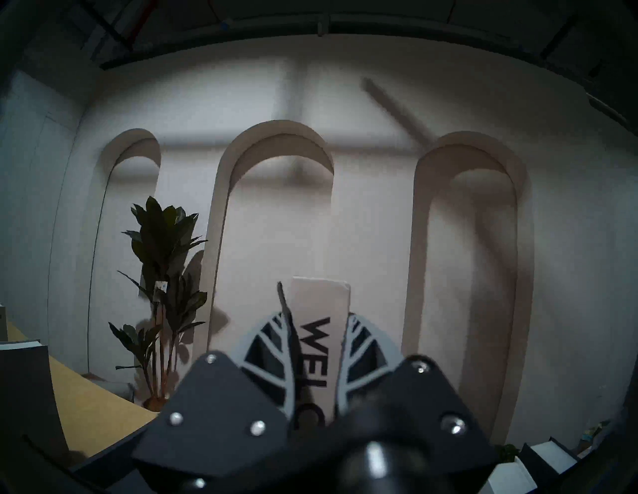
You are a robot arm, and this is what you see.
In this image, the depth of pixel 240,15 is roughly 2.951 m.
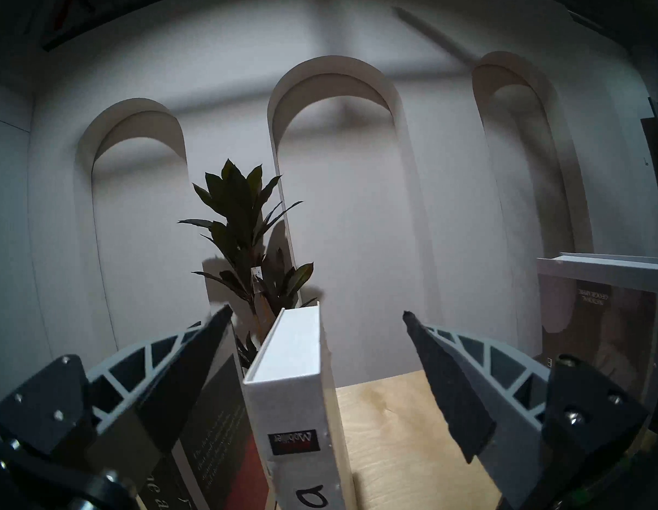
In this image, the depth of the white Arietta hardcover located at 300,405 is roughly 0.130 m.
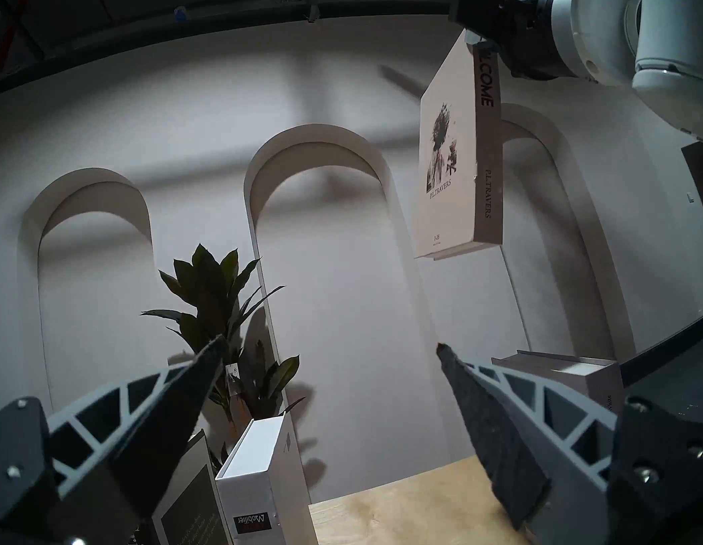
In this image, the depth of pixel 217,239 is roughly 1.555 m.
